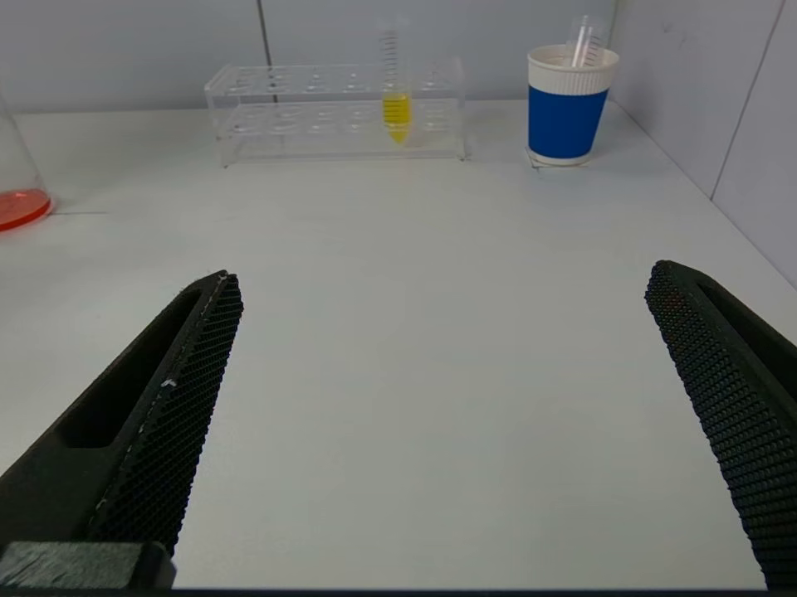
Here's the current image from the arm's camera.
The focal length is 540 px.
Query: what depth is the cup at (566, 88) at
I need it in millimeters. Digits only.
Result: 451
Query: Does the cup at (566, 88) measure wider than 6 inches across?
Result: nope
